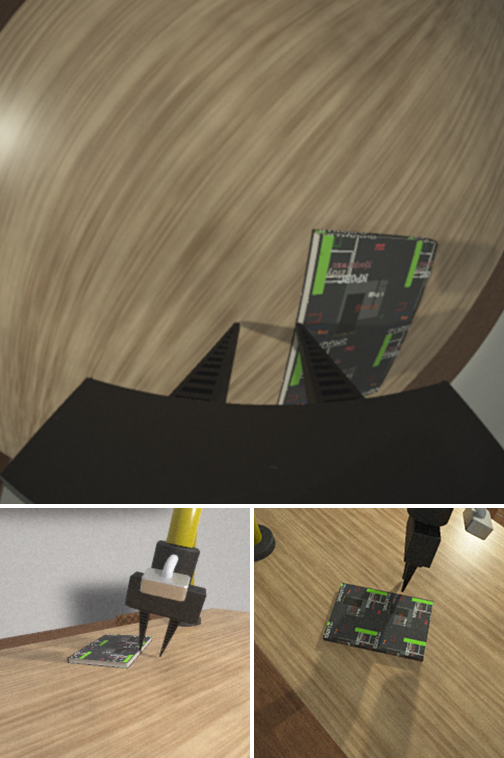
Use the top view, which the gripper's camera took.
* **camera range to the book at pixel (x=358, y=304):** 16.6 centimetres
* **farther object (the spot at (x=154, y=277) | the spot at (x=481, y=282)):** the spot at (x=481, y=282)
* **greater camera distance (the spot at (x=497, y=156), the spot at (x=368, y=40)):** the spot at (x=497, y=156)
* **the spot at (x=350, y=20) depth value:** 10.5 centimetres
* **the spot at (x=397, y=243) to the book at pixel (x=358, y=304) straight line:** 5.3 centimetres
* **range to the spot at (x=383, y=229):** 16.4 centimetres
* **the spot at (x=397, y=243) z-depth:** 15.6 centimetres
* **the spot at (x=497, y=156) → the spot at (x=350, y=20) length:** 24.4 centimetres
